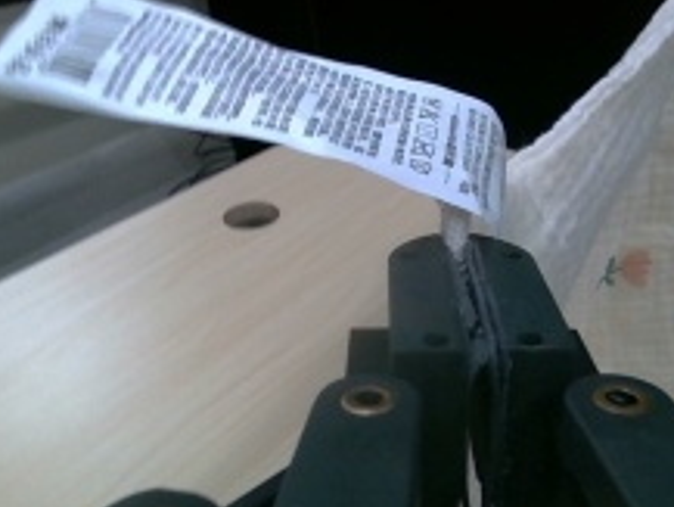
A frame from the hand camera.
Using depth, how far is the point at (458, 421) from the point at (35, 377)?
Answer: 16.2 inches
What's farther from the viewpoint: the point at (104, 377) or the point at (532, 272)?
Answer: the point at (104, 377)
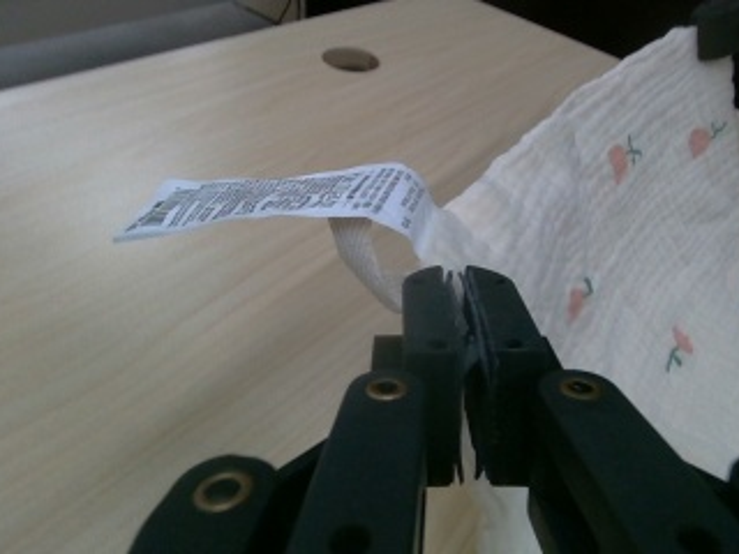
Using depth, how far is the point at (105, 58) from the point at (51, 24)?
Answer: 5.2 inches
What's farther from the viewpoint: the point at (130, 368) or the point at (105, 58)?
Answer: the point at (105, 58)
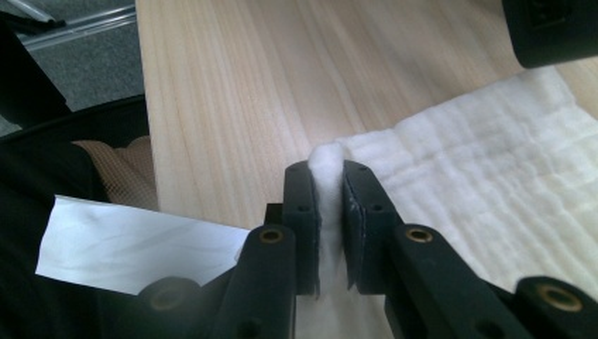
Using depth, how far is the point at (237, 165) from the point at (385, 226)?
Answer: 2.8 inches
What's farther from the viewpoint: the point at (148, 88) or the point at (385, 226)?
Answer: the point at (148, 88)
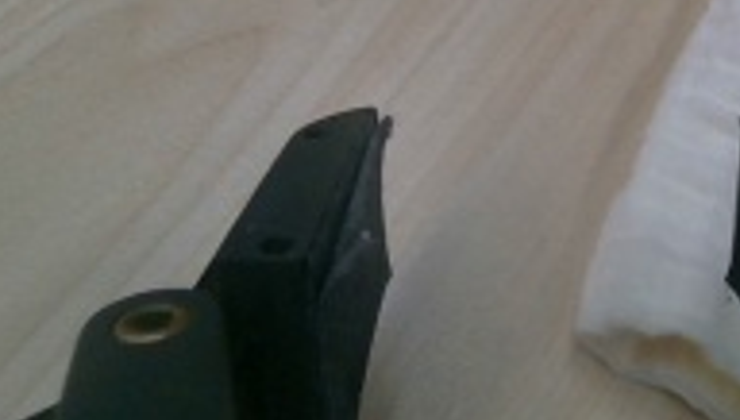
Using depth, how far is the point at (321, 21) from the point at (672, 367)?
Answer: 3.5 inches
